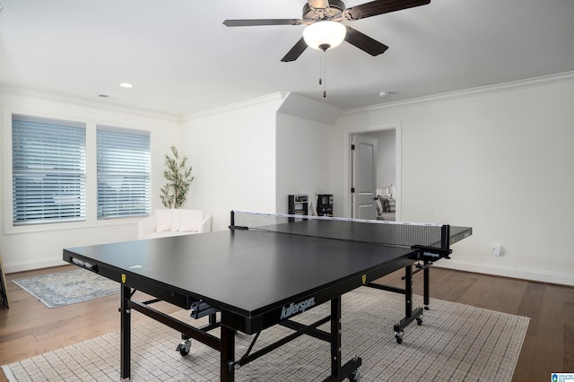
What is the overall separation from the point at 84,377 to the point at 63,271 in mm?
3094

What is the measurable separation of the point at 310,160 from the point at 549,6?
139 inches

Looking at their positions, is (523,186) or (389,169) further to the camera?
(389,169)

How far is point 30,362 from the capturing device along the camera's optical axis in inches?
85.4

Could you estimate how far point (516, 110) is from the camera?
13.9ft

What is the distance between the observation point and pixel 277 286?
1264 millimetres

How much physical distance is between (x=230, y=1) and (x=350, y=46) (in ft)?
4.06

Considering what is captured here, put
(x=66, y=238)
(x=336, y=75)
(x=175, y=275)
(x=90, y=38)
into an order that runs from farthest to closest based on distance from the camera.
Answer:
(x=66, y=238) → (x=336, y=75) → (x=90, y=38) → (x=175, y=275)

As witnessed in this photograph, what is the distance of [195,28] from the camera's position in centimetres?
273

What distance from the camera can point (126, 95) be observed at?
4.76 meters

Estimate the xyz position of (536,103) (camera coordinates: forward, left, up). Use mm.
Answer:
(4105, -3059, 1071)

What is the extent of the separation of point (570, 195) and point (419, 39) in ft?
8.91

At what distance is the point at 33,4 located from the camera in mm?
2383

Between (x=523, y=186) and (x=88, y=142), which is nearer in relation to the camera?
(x=523, y=186)

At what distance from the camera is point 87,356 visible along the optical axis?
2.27m

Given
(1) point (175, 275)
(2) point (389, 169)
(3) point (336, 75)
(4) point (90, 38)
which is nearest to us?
(1) point (175, 275)

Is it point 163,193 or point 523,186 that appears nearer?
point 523,186

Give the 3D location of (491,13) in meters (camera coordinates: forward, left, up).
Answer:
(2.49, -1.52, 1.32)

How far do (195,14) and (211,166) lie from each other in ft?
11.2

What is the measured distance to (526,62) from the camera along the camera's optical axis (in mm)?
3514

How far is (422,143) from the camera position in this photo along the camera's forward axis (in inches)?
196

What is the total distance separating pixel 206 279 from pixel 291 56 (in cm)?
191

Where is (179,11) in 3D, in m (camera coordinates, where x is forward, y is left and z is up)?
(2.46, 0.79, 1.32)
